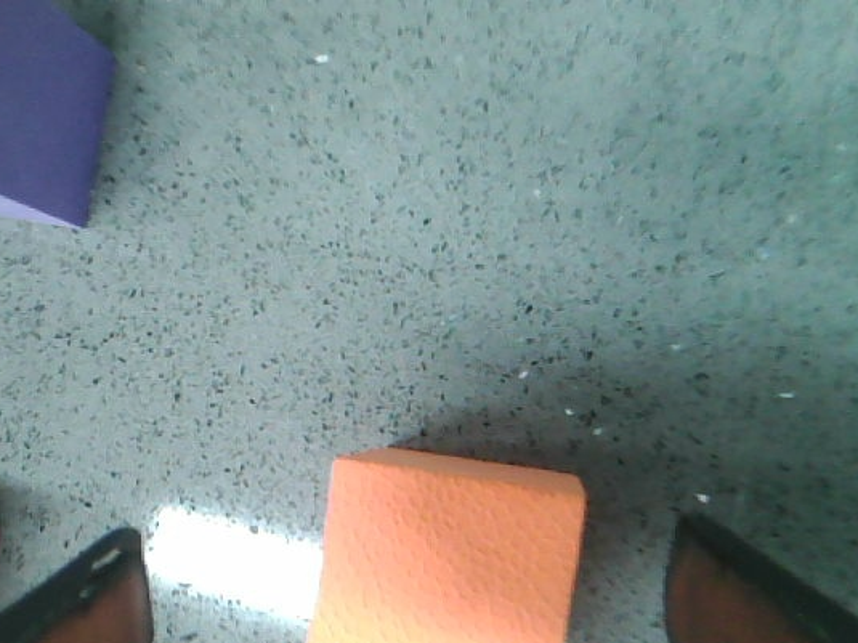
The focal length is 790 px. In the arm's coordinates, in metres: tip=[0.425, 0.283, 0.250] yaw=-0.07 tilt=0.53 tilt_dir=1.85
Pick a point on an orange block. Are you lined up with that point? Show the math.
Orange block: pixel (437, 634)
Spot straight below the gripper: (480, 544)
Gap right in the image ≈ -0.011 m
Gap up in the image ≈ -0.020 m
Image right, in the arm's axes = (cos(yaw), sin(yaw)) = (cos(-0.07), sin(-0.07)) = (0.998, -0.070)
Image up, in the arm's axes = (-sin(yaw), cos(yaw)) = (0.070, 0.998)
Move = gap right × image right + gap up × image up = -0.011 × (0.998, -0.070) + (-0.020) × (0.070, 0.998) = (-0.012, -0.019) m
Goal = tip + move = (0.425, 0.283) + (-0.012, -0.019) = (0.413, 0.264) m
Distance to move = √((-0.012)² + (-0.019)²) = 0.022 m
Lined up (within 0.02 m)? 0.022 ≥ 0.02, so no
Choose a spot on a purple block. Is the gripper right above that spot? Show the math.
Purple block: pixel (2, 80)
Spot straight below the gripper: (480, 544)
Gap right in the image ≈ -0.127 m
Gap up in the image ≈ 0.125 m
Image right, in the arm's axes = (cos(yaw), sin(yaw)) = (cos(-0.07), sin(-0.07)) = (0.998, -0.070)
Image up, in the arm's axes = (-sin(yaw), cos(yaw)) = (0.070, 0.998)
Move = gap right × image right + gap up × image up = -0.127 × (0.998, -0.070) + 0.125 × (0.070, 0.998) = (-0.118, 0.134) m
Goal = tip + move = (0.425, 0.283) + (-0.118, 0.134) = (0.307, 0.417) m
Distance to move = √((-0.118)² + 0.134²) = 0.179 m
Lined up (within 0.02 m)? 0.179 ≥ 0.02, so no
